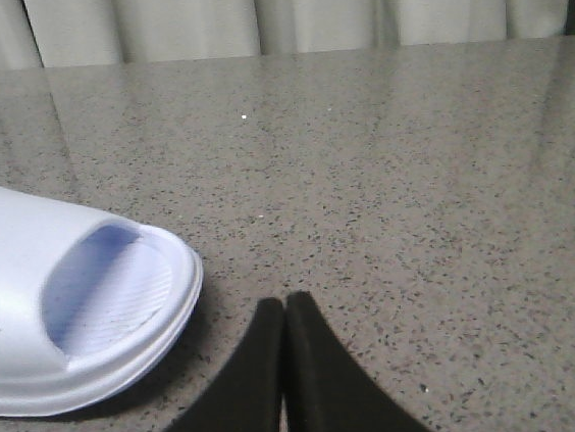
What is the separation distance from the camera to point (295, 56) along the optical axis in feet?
1.908

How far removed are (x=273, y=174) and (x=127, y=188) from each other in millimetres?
95

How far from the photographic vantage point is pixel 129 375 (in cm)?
17.1

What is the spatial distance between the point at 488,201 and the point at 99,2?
497mm

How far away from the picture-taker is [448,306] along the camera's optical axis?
8.40 inches

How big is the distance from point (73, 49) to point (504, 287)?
0.560 meters

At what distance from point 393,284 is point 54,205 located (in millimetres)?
155

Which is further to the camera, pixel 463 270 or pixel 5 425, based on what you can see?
pixel 463 270

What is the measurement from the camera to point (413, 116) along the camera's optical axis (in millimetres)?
400

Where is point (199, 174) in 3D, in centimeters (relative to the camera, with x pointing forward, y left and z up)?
(33.5, 5.9, 2.8)

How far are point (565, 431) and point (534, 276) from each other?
8.0cm

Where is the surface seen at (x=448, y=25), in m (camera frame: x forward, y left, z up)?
(0.586, -0.190, 0.225)

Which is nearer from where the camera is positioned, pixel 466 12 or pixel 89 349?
pixel 89 349

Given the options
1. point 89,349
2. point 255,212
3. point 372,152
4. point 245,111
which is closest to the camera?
point 89,349

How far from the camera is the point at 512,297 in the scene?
0.708 feet

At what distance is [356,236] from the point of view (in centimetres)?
26.2

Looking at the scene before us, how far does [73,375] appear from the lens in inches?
6.61

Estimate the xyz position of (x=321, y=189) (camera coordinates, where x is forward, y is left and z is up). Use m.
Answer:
(0.307, -0.021, 0.016)

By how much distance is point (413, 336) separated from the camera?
201 millimetres

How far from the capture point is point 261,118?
0.416 m

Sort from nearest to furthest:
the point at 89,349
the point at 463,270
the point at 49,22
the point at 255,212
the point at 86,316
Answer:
1. the point at 89,349
2. the point at 86,316
3. the point at 463,270
4. the point at 255,212
5. the point at 49,22

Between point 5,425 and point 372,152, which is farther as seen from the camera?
point 372,152

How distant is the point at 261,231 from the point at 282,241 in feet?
0.053
